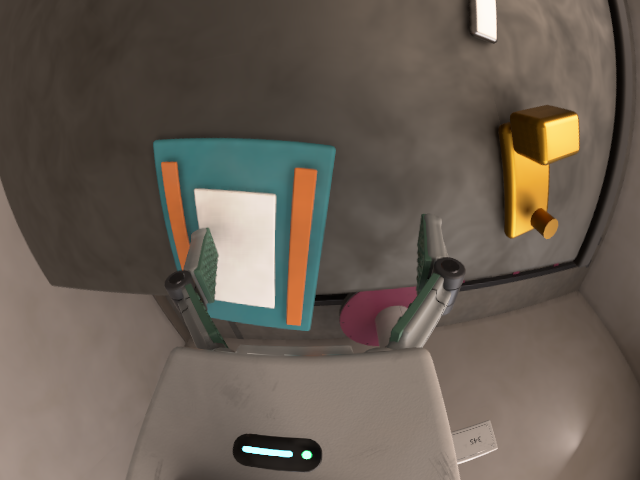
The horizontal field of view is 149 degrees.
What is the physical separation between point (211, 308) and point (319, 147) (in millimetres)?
185

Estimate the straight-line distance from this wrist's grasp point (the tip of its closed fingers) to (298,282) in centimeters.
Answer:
5.3

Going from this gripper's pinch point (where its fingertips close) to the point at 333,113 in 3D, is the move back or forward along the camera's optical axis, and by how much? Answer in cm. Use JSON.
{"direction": "back", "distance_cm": 2.3}

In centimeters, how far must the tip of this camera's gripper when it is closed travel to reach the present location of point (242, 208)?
5.2

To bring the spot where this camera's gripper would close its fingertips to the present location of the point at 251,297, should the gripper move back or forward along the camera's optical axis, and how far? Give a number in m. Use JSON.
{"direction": "forward", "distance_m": 0.050}

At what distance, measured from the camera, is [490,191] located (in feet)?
0.52

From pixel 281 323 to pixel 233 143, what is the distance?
171mm

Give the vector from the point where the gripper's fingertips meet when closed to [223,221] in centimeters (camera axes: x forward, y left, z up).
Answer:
(0.9, 6.5, 1.0)

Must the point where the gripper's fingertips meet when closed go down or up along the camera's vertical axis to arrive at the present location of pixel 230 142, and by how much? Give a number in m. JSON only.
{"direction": "up", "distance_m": 0.058}

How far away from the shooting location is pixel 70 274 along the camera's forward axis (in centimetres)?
22.5

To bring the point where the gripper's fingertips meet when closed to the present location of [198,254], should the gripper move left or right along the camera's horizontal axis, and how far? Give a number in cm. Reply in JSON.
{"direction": "left", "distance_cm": 6.4}

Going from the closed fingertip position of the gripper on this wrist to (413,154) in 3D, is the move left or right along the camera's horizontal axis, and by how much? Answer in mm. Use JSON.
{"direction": "right", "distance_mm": 66}

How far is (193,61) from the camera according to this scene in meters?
0.11

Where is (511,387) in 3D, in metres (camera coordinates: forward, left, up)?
(0.963, -1.143, -0.880)

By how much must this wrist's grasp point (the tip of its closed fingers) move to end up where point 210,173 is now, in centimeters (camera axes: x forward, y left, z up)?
(-0.8, 6.9, 4.2)

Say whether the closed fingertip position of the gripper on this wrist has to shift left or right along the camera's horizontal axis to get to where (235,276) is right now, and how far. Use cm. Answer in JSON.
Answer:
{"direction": "left", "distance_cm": 6.6}

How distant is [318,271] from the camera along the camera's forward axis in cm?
19.7

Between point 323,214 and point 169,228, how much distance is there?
125 millimetres

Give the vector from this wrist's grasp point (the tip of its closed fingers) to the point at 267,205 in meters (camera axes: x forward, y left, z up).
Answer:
(0.002, 0.031, 0.020)

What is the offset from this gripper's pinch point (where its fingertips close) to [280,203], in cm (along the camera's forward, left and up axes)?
(0.4, 2.2, 2.1)
